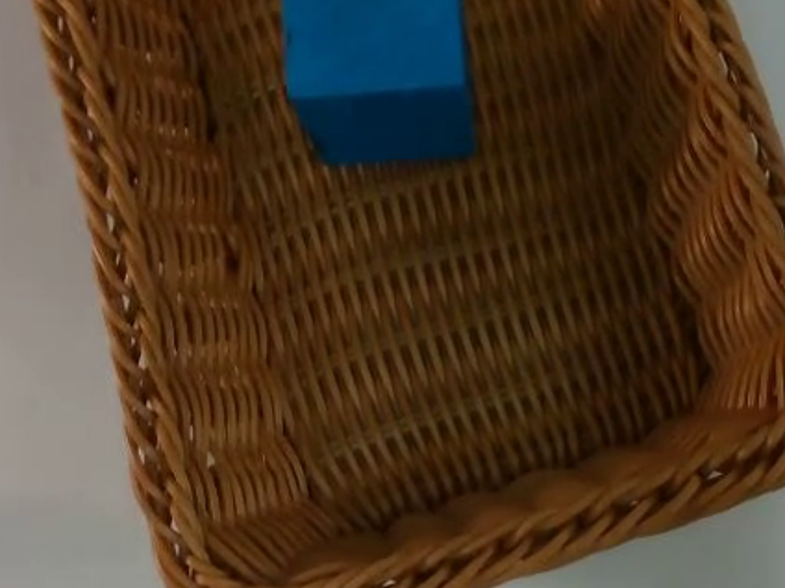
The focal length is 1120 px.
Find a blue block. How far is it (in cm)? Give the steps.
Location: (378, 45)
Opposite edges: (284, 56), (463, 38)
Apparent span = sqrt((463 - 284)^2 + (56 - 38)^2) = 180 px
Physical span: about 5.0 cm
Depth = focal length * physical span / apparent span = 1120 * 5.0 / 180 = 31.1 cm
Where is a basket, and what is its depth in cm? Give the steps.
Location: (526, 522)
Opposite edges: (101, 294), (781, 144)
Apparent span = sqrt((781 - 101)^2 + (294 - 144)^2) = 696 px
Physical span: about 19.1 cm
Depth = focal length * physical span / apparent span = 1120 * 19.1 / 696 = 30.7 cm
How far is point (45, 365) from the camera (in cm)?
37.2
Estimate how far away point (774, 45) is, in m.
0.383
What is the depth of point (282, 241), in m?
0.363
